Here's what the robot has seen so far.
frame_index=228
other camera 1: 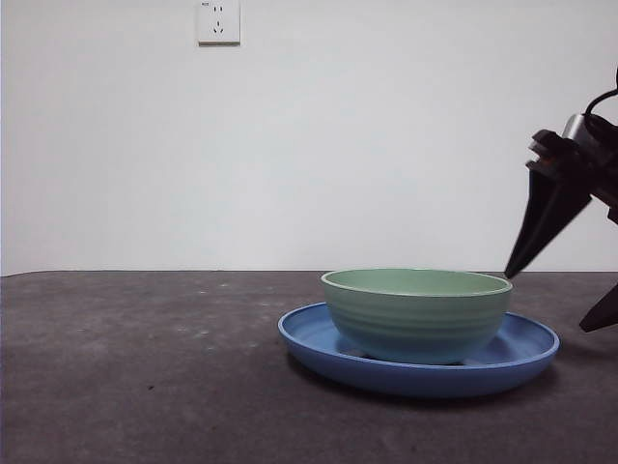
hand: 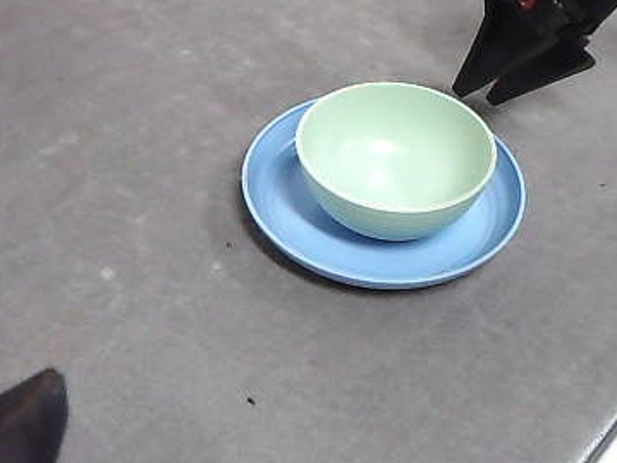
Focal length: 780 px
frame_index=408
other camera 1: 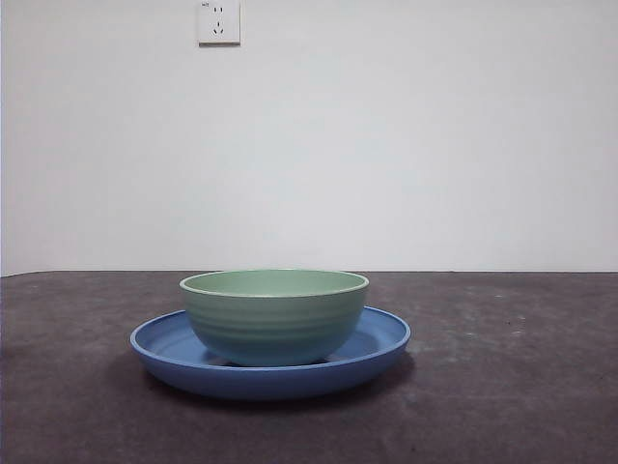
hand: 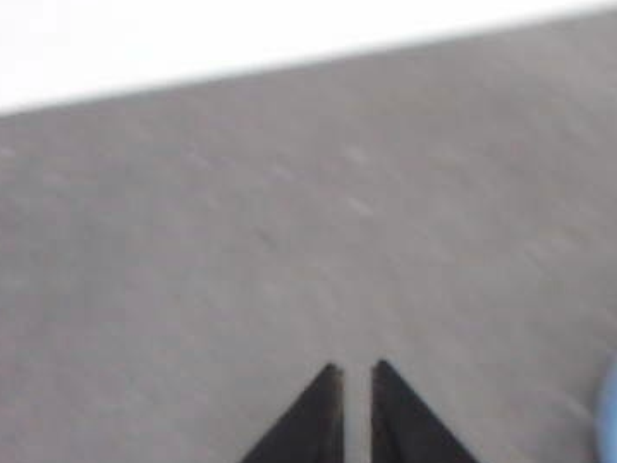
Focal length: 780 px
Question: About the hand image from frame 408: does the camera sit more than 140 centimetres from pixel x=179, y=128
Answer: nope

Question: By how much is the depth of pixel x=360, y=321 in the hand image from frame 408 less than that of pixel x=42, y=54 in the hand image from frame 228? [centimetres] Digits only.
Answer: 18.2

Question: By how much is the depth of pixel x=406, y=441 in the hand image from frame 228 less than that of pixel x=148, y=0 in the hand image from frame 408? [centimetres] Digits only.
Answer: 30.3

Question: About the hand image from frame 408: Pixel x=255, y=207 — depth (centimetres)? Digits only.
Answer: 61.5

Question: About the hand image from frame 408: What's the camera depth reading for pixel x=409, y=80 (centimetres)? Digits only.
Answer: 75.6

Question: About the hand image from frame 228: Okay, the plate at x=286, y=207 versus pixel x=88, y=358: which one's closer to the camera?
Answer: pixel x=88, y=358

